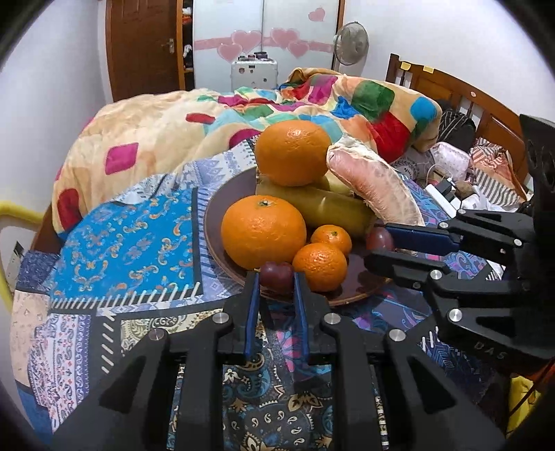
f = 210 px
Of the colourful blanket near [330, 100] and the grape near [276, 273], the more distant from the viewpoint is the colourful blanket.
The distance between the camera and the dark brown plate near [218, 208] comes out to 20 cm.
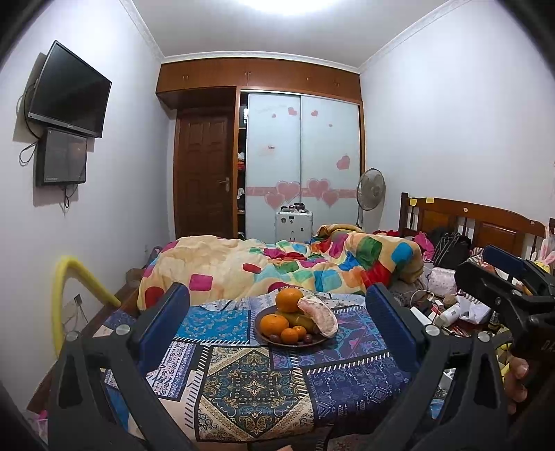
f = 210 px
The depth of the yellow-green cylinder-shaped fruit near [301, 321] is 44 cm.
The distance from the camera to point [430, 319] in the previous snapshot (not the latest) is 13 cm.
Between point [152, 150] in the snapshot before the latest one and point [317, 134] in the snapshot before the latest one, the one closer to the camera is point [317, 134] in the snapshot before the latest one.
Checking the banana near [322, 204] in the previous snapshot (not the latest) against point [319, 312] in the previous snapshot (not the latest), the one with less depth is point [319, 312] in the previous snapshot (not the latest).
